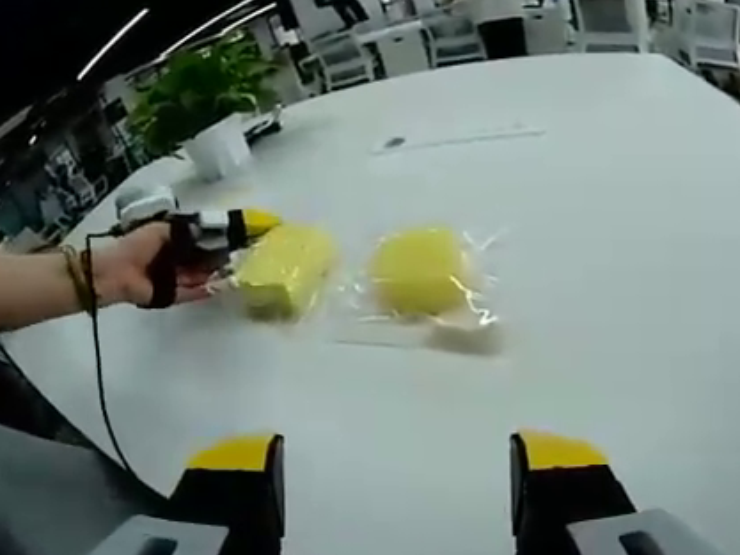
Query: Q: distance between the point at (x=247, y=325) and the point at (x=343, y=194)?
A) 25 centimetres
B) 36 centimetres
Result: A
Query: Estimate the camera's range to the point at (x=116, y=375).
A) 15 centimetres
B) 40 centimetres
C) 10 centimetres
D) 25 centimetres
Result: B
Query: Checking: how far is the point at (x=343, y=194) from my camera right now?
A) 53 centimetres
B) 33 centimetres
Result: A
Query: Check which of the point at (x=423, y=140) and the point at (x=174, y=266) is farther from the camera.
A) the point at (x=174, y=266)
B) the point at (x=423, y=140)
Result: B
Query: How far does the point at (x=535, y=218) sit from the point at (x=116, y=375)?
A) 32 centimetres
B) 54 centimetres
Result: B
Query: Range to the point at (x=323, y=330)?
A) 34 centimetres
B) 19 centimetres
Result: A
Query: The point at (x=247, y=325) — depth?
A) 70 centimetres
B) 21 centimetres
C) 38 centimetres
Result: C
